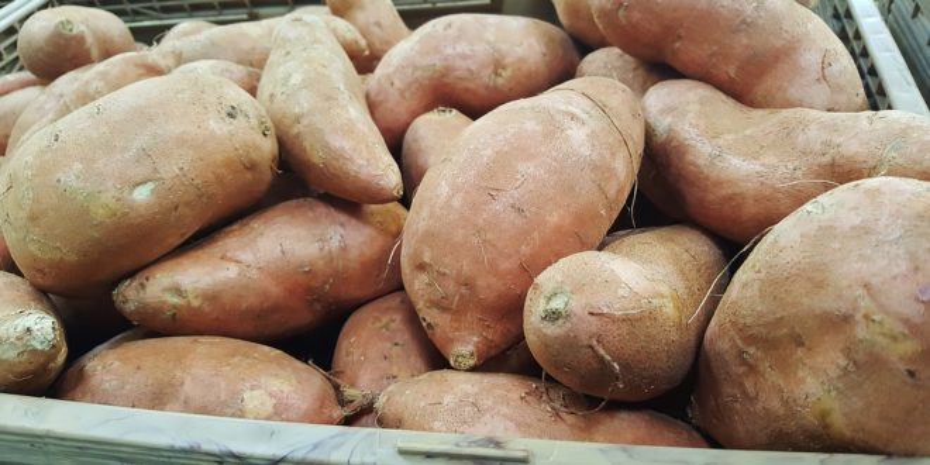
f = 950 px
Guess the length of the tan sweet potato at (519, 410).
=> I'd guess 153 millimeters.
What's the grasp width for the large sweet potato at (516, 210)?
=> Close to 79 millimeters.
In three-dimensional space, how far apart are the large sweet potato at (516, 210) and the tan sweet potato at (519, 410)?
=> It's about 98 millimeters.
Guess how far the large sweet potato at (516, 210) is from the lens.
=> I'd say 469 millimeters.
